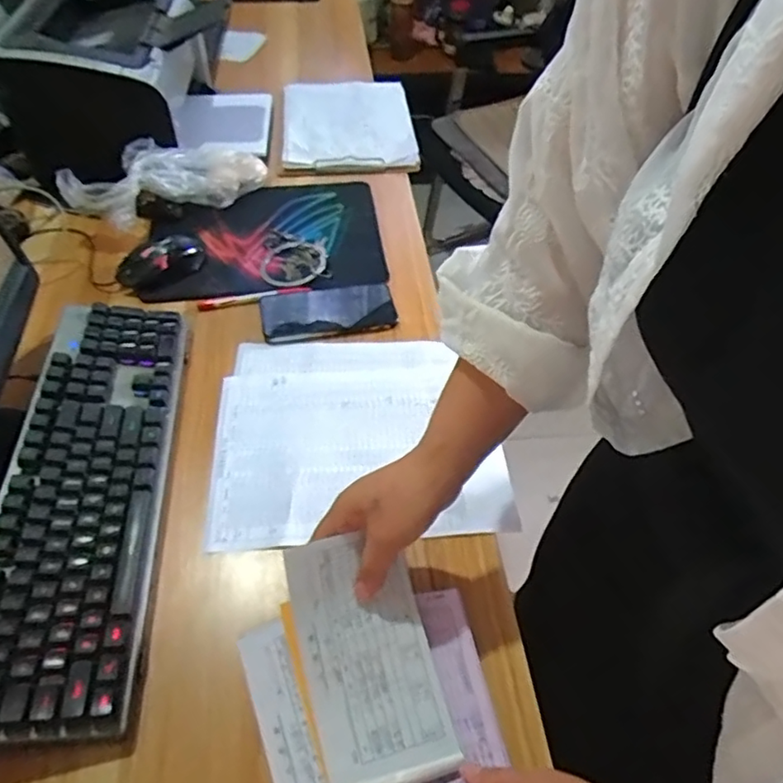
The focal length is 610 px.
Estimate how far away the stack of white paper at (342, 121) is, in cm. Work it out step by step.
Edge pixels: (283, 129), (413, 127)
Real size ≈ 22.5 cm
Size in the image = √((413 − 283)² + (129 − 127)²) = 130 px
Depth = focal length × real size ÷ size in the image = 610 × 22.5 ÷ 130 = 105.6 cm
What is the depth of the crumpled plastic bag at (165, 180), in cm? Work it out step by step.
Edge pixels: (64, 201), (260, 158)
Real size ≈ 28.2 cm
Size in the image = √((260 − 64)² + (201 − 158)²) = 201 px
Depth = focal length × real size ÷ size in the image = 610 × 28.2 ÷ 201 = 85.6 cm
